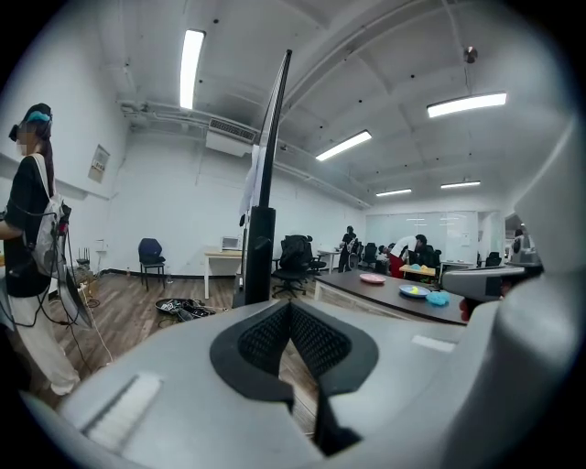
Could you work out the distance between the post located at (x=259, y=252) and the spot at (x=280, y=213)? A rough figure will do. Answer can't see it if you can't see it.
About 3.6 metres.
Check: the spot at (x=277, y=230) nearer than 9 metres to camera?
Yes.
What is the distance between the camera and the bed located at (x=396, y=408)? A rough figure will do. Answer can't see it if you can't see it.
can't see it
